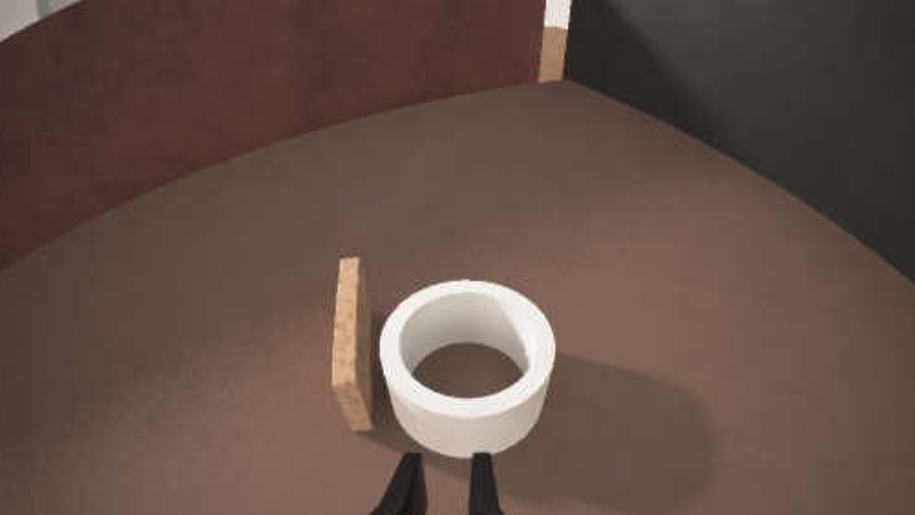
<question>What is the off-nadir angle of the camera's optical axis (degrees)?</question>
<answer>50</answer>
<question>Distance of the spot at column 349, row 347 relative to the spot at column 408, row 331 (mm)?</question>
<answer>39</answer>
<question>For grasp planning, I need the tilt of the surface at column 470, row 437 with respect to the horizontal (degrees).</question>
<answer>90</answer>
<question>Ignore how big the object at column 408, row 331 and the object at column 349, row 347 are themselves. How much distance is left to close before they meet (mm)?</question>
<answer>13</answer>
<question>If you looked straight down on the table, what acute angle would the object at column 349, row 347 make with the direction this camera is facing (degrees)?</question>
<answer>7</answer>
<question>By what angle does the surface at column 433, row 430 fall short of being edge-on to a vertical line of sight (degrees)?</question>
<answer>0</answer>
